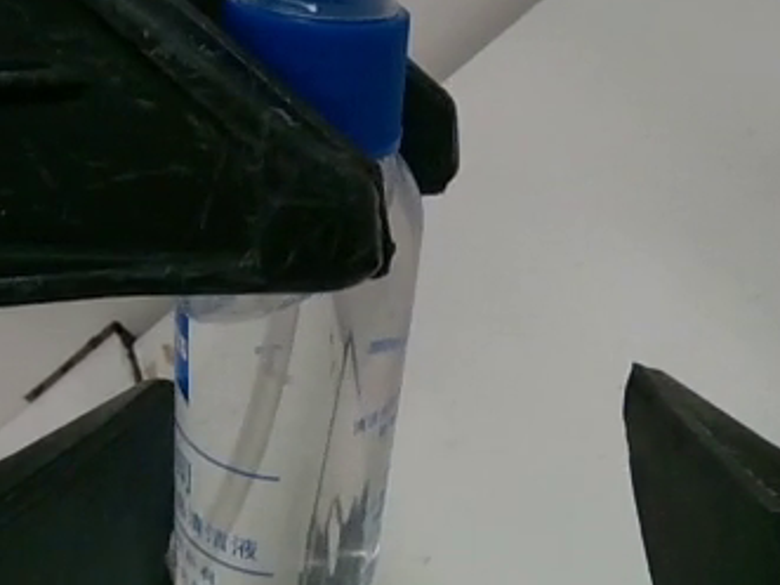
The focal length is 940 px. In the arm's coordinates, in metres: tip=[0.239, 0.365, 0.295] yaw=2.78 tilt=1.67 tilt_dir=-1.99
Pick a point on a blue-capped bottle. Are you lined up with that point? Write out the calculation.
Blue-capped bottle: pixel (288, 383)
Spot straight below the gripper: (405, 393)
Error right in the picture ≈ -0.001 m
Error up in the picture ≈ -0.017 m
Picture right, in the arm's axes = (cos(yaw), sin(yaw)) = (cos(2.78), sin(2.78)) = (-0.935, 0.354)
Picture up, in the arm's axes = (-sin(yaw), cos(yaw)) = (-0.354, -0.935)
Move = error right · picture right + error up · picture up = -0.001 · (-0.935, 0.354) + (-0.017) · (-0.354, -0.935) = (0.007, 0.016) m
Target = tip + move = (0.239, 0.365) + (0.007, 0.016) = (0.246, 0.381) m
Distance to move = √(0.007² + 0.016²) = 0.017 m
Lined up (within 0.02 m)? 0.017 < 0.02, so yes
